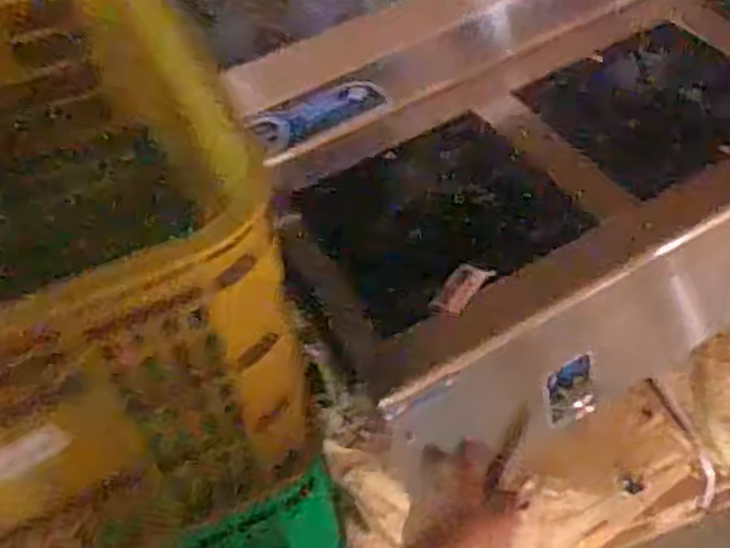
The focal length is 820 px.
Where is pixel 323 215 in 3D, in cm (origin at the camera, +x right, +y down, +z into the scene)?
(-5.5, -8.3, 114.2)

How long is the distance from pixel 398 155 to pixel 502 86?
0.770ft

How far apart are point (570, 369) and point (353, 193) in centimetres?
38.1

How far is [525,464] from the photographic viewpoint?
113.8 centimetres

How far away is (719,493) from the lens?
55.68 inches

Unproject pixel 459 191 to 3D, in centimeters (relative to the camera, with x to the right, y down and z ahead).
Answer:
(14.0, -12.2, 117.7)

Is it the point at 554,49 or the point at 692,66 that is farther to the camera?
the point at 554,49

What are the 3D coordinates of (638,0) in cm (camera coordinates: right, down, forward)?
(44.3, -44.3, 125.6)

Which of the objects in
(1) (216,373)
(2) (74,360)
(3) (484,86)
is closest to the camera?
(2) (74,360)

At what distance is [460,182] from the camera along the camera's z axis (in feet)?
3.85

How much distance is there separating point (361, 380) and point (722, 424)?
20.90 inches

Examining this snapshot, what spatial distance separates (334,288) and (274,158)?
203 mm

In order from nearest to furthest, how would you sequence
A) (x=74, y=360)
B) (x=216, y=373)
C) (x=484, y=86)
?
(x=74, y=360) → (x=216, y=373) → (x=484, y=86)

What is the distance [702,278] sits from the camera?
1707 mm

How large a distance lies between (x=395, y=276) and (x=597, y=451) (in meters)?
0.38

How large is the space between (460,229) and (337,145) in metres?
0.22

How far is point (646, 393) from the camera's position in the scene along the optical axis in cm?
116.8

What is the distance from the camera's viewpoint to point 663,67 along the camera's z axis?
1112 millimetres

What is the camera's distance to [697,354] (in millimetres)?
1194

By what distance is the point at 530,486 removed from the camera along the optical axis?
3.694 feet

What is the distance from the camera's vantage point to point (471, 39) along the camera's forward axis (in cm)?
127.8

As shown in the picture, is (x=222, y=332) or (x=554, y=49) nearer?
(x=222, y=332)
